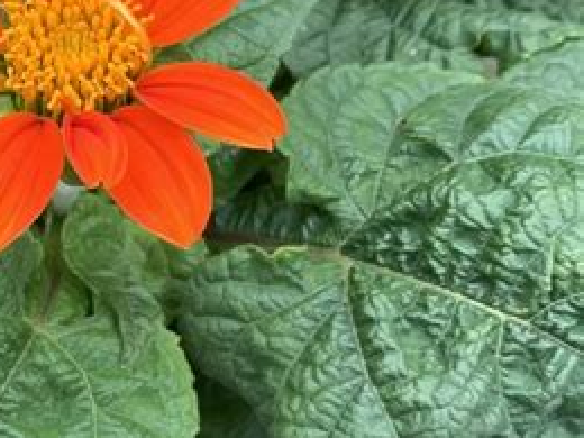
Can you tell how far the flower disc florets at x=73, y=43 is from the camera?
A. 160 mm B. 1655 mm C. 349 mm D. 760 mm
C.
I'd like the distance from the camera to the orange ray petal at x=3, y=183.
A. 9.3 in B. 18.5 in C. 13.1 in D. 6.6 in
C.
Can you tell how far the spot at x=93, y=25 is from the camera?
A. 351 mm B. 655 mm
A.
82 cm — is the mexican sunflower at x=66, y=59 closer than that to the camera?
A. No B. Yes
B.
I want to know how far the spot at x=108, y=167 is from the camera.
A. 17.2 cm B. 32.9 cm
B.
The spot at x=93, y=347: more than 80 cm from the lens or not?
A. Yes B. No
B.
